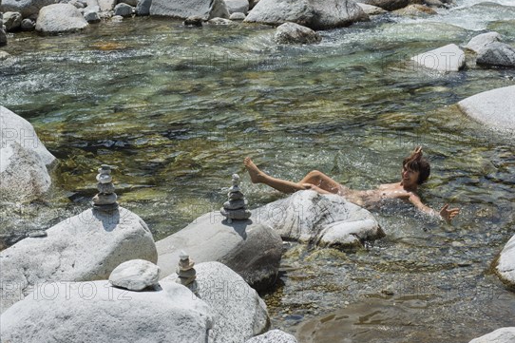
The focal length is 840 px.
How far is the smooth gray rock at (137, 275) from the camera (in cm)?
560.9
